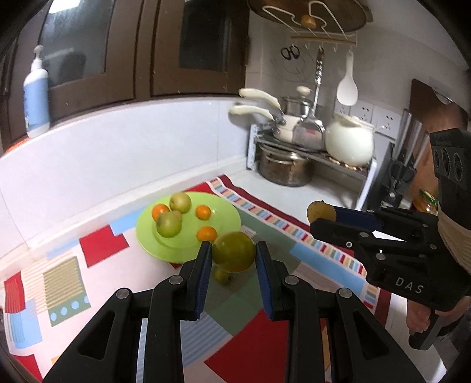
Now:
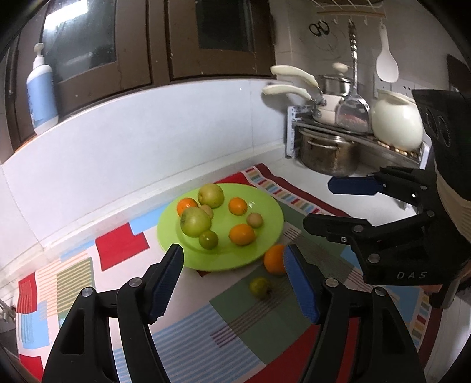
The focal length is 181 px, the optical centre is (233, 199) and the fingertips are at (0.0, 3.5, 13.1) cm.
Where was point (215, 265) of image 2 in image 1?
[185, 259]
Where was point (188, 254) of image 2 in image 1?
[163, 251]
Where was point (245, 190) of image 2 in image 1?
[209, 198]
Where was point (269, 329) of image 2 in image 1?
[232, 308]
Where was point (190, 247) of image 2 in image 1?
[164, 245]
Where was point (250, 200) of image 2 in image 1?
[214, 207]
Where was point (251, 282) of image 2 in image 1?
[215, 271]
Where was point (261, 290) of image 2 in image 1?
[224, 277]
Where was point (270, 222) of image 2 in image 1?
[230, 225]
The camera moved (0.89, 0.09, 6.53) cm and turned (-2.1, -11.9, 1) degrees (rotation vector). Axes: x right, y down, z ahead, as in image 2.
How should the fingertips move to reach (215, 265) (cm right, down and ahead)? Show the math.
In image 1: (185, 259)
Lens distortion: too large to triangulate
Estimated depth ≈ 23.3 cm
Right of the camera ≈ -2.4 cm
Down from the camera ≈ 8.8 cm
Offset = (right, down, depth) - fingertips = (-2.4, 8.8, 23.3) - (0.0, 3.5, 13.1) = (-2.4, 5.3, 10.2) cm
If I closed now, would that point be between the fingertips? no
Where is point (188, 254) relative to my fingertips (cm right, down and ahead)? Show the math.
In image 1: (163, 251)
Lens distortion: too large to triangulate
Estimated depth ≈ 25.4 cm
Right of the camera ≈ -6.6 cm
Down from the camera ≈ 8.2 cm
Offset = (right, down, depth) - fingertips = (-6.6, 8.2, 25.4) - (0.0, 3.5, 13.1) = (-6.6, 4.7, 12.3) cm
If I closed now, would that point be between the fingertips? no
